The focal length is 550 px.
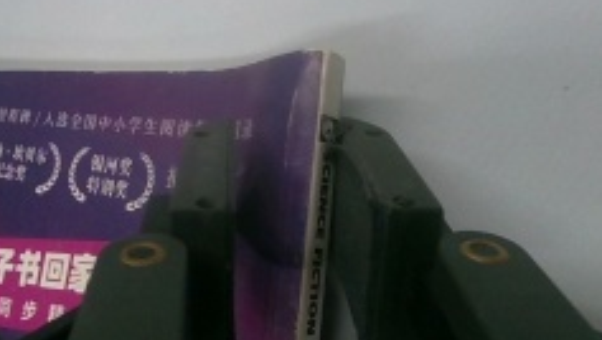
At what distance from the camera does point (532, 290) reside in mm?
66

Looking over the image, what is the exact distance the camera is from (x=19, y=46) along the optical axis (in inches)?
6.54

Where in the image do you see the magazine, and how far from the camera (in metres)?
(49, 191), 0.135 metres

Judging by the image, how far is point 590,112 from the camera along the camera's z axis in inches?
3.83

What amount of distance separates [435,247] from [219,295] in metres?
0.03

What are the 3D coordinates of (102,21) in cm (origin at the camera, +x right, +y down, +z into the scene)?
(-5.7, -4.3, 15.1)

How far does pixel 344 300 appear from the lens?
3.64 inches

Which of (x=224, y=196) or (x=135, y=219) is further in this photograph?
(x=135, y=219)

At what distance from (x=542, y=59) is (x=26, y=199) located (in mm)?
123

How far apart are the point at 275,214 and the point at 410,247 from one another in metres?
0.03

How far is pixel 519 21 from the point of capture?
104mm

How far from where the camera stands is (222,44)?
13.2cm

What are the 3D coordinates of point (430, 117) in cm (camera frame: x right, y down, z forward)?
(2.4, -1.0, 10.8)

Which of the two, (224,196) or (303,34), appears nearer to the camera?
(224,196)

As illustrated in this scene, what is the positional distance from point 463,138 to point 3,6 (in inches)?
6.10

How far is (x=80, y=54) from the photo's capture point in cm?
15.3

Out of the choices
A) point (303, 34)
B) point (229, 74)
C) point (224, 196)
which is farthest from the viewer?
point (303, 34)

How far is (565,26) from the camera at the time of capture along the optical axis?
101 millimetres
